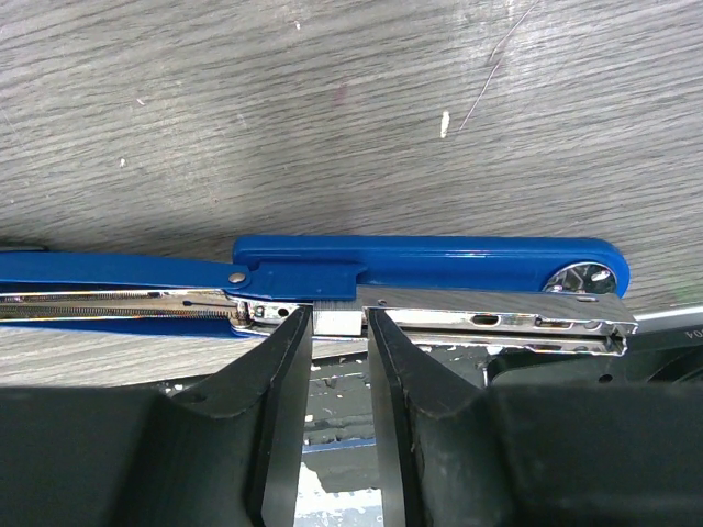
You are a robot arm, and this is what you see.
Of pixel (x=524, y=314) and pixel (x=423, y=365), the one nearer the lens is pixel (x=423, y=365).
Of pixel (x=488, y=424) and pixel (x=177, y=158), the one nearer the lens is pixel (x=488, y=424).
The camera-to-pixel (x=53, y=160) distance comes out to 150 millimeters.
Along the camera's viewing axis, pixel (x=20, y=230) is 166 millimeters out.
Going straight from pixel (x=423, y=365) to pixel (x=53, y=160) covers 145 millimeters.
